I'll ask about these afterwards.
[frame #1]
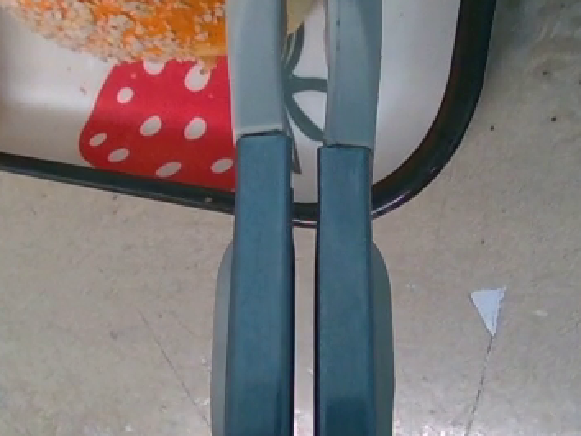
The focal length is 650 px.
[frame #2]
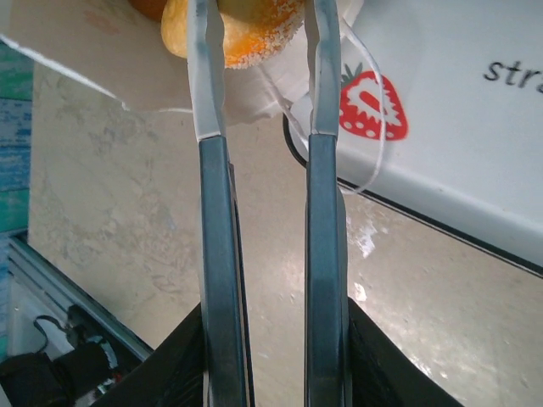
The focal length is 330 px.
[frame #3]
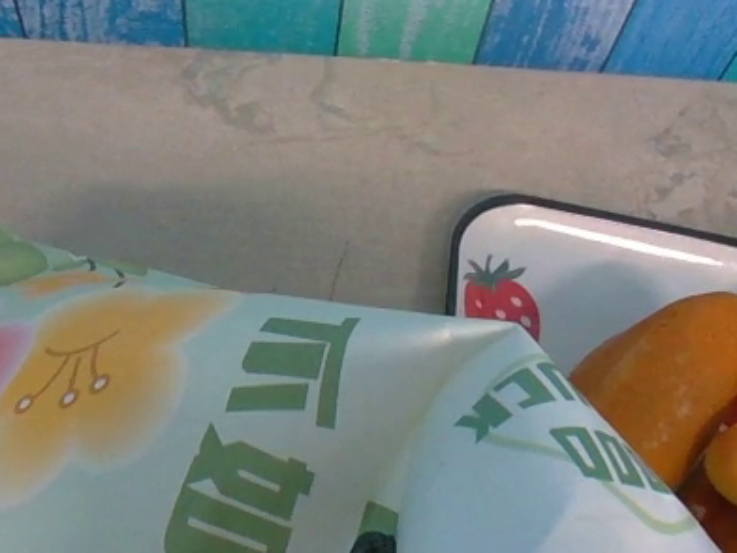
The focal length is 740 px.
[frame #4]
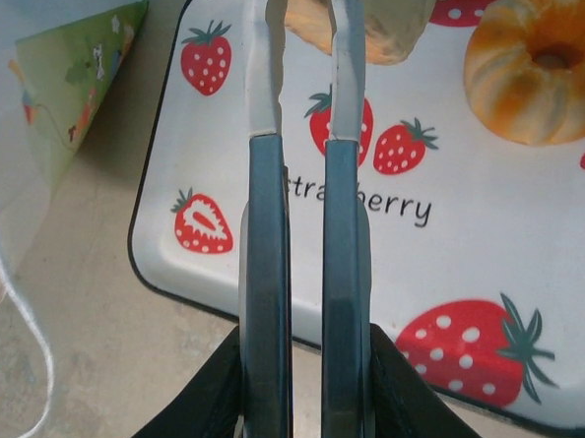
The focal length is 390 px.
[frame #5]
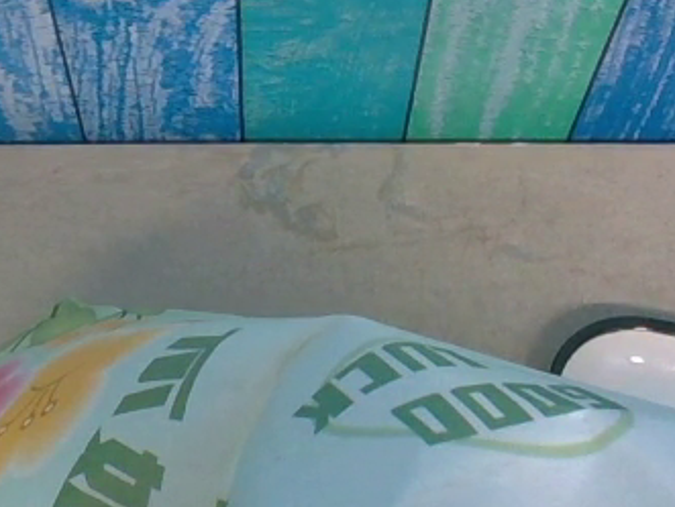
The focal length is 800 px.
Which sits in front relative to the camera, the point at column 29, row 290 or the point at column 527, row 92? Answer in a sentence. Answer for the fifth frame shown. Of the point at column 29, row 290 and the point at column 527, row 92, the one in front from the camera's view is the point at column 29, row 290.
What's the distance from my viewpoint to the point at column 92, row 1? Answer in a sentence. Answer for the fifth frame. Along the camera's viewing axis, the point at column 92, row 1 is 39.4 cm out.
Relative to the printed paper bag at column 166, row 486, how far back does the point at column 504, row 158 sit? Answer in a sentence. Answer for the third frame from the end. Behind the printed paper bag at column 166, row 486, at a greater camera distance, sits the point at column 504, row 158, by 31.7 cm.
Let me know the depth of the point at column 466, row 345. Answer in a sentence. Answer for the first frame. The point at column 466, row 345 appears at a camera distance of 18.7 cm.
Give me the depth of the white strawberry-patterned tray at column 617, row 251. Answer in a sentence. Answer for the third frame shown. The camera sees the white strawberry-patterned tray at column 617, row 251 at a depth of 40.7 cm.
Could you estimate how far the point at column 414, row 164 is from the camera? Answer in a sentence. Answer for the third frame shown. The point at column 414, row 164 sits 43.2 cm from the camera.
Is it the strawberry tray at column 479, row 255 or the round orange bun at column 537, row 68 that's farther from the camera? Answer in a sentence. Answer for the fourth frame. As for the strawberry tray at column 479, row 255 and the round orange bun at column 537, row 68, the farther away is the strawberry tray.
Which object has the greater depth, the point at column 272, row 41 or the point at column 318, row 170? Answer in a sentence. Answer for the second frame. Measured from the camera, the farther of the point at column 272, row 41 and the point at column 318, row 170 is the point at column 272, row 41.
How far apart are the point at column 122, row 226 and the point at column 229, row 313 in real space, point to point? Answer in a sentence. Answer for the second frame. The real-world distance between the point at column 122, row 226 and the point at column 229, row 313 is approximately 39.9 cm.
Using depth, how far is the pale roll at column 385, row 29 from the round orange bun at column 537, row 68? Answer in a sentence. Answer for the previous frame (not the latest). In the real scene, the pale roll at column 385, row 29 and the round orange bun at column 537, row 68 are separated by 8.4 cm, point to point.
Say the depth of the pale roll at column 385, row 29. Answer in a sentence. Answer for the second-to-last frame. Relative to the camera, the pale roll at column 385, row 29 sits at a depth of 16.0 cm.
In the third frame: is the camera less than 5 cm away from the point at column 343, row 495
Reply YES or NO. NO
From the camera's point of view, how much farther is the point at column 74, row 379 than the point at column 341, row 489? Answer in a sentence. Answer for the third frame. The difference in camera distance, the point at column 74, row 379 minus the point at column 341, row 489, is 3.0 cm.
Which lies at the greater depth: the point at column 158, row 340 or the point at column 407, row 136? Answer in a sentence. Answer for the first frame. Ranking the point at column 158, row 340 and the point at column 407, row 136 by depth, the farther comes out as the point at column 158, row 340.
